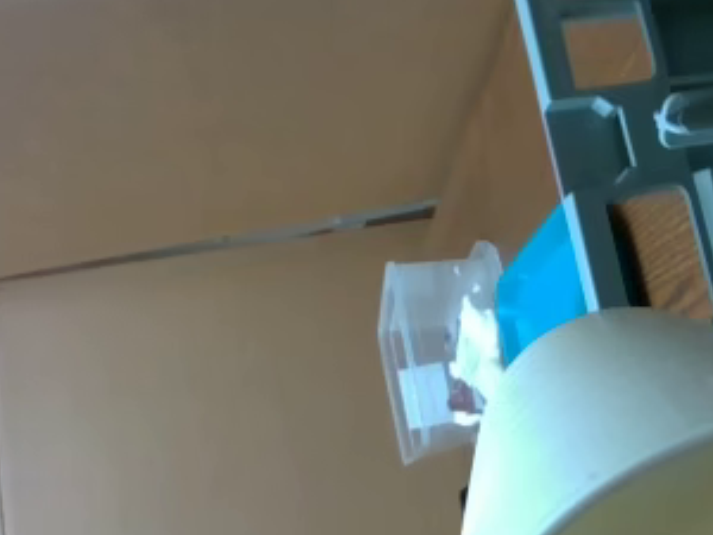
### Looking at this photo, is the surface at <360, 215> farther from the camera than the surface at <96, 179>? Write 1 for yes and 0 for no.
1

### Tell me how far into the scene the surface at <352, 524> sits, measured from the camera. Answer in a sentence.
That's 1.15 metres.

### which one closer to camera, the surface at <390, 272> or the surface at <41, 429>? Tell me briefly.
Should be the surface at <390, 272>.

